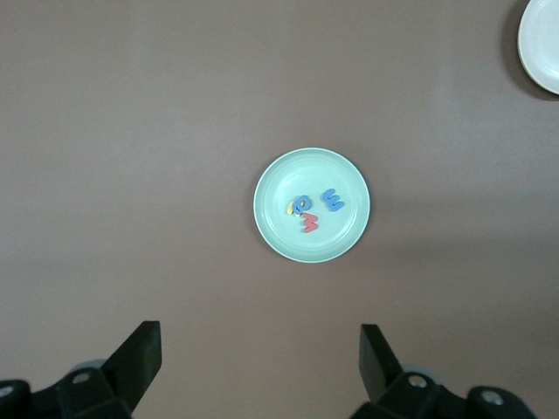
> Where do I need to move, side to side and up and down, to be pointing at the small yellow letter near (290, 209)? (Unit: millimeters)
24 millimeters to the right; 29 millimeters up
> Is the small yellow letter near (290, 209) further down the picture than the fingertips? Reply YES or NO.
NO
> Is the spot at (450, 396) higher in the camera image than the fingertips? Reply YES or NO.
NO
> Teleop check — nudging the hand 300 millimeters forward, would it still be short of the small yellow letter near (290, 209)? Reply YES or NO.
YES
